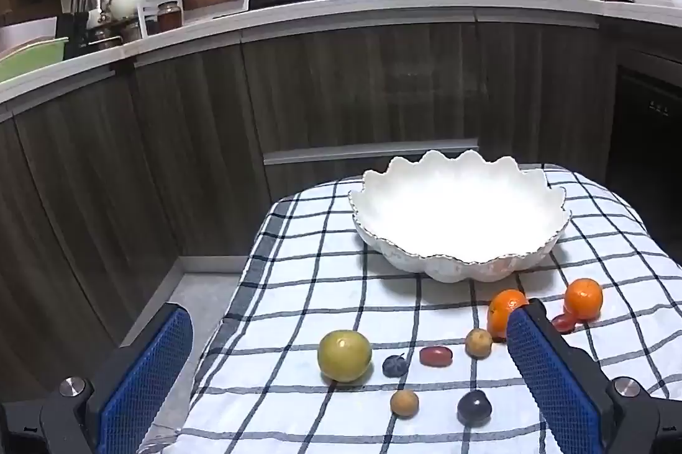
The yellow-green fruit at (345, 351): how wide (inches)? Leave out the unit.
1.7
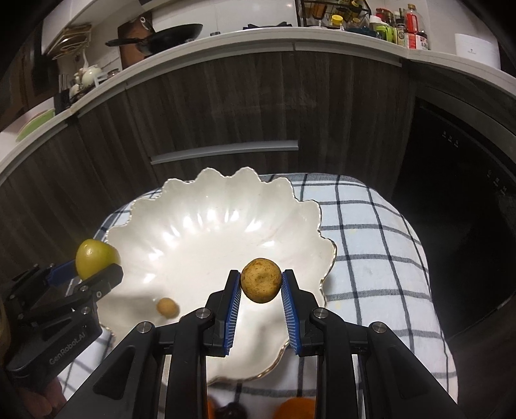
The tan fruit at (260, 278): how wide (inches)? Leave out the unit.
0.9
